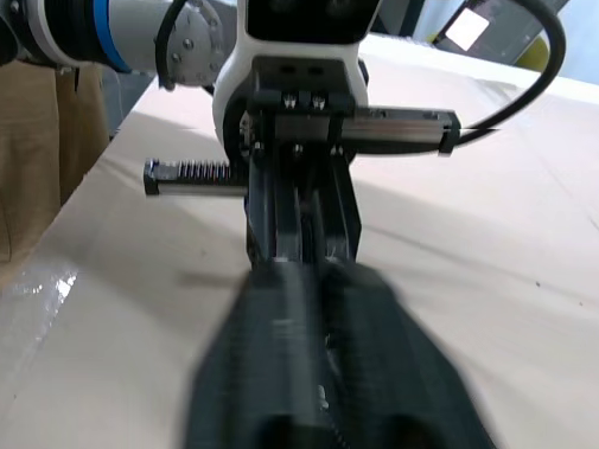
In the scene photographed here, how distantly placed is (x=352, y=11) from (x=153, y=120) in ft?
0.902

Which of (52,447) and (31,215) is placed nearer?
(52,447)

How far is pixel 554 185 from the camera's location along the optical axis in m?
0.451

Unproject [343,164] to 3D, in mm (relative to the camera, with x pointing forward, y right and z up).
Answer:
(163, 15, 21)

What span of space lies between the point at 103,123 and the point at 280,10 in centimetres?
70.3

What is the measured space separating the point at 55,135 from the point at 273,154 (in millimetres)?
596

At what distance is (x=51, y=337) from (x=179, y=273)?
0.072 meters

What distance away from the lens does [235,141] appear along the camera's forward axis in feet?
0.603

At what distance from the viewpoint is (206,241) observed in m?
0.279

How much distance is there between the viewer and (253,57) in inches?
6.57

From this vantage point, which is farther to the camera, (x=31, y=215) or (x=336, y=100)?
(x=31, y=215)

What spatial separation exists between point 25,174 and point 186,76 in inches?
20.14

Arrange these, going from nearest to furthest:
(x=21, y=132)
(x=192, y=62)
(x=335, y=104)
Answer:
(x=335, y=104) → (x=192, y=62) → (x=21, y=132)

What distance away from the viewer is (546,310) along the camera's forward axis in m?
0.302

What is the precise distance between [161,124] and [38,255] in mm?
175

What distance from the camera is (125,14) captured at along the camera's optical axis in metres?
0.235

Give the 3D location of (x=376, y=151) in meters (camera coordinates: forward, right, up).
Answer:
(0.177, 0.028, 0.027)

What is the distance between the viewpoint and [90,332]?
0.697ft

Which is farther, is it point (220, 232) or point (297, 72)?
point (220, 232)

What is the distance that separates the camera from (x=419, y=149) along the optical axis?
0.599ft

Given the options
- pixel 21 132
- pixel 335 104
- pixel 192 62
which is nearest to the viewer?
pixel 335 104

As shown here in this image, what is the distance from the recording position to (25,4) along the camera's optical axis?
24.3 cm

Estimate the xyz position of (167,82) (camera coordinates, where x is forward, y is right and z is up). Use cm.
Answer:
(24.2, -7.0, 7.5)
